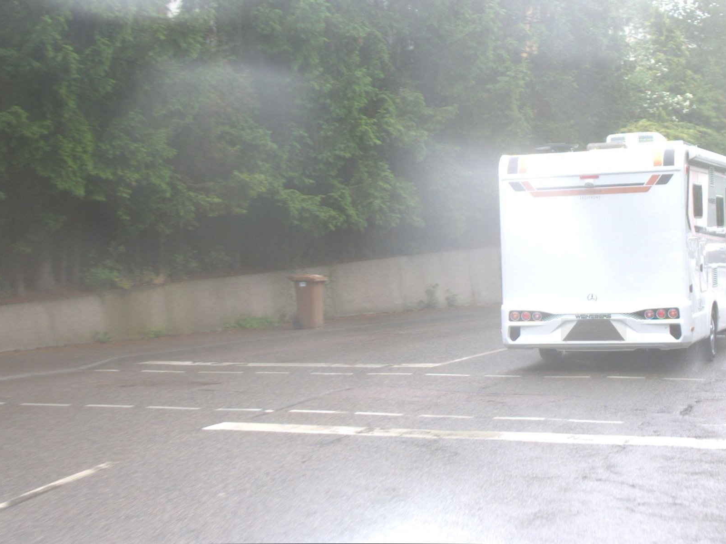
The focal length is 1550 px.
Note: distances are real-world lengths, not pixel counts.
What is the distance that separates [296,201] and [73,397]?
1115cm

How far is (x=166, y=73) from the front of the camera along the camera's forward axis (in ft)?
76.2

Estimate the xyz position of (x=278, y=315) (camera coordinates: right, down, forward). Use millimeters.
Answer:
(-1536, 794, 28328)

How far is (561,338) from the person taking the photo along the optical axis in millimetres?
17904

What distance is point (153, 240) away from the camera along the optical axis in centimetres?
2648

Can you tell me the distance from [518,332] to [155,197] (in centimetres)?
838

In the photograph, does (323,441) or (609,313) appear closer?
(323,441)

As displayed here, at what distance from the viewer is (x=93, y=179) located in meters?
21.9

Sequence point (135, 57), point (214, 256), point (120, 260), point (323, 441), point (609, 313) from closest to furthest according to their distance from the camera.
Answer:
point (323, 441), point (609, 313), point (135, 57), point (120, 260), point (214, 256)

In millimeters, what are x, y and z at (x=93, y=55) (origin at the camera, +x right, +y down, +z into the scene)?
(-3914, -3122, 22505)

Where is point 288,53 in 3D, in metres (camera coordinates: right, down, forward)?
(-1.33, -3.90, 27.86)

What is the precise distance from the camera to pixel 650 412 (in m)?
14.6

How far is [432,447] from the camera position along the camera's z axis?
11.9 metres

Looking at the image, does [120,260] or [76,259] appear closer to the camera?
[76,259]

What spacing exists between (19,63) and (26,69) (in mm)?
248

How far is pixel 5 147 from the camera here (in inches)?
811

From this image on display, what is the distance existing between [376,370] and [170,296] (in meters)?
6.84

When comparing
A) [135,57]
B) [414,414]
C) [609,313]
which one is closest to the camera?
[414,414]

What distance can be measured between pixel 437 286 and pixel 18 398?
743 inches

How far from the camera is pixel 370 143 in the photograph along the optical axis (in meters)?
30.3

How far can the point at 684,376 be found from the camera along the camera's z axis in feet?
57.7

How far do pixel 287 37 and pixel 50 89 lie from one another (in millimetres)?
7821

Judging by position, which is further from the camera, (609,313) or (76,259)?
(76,259)
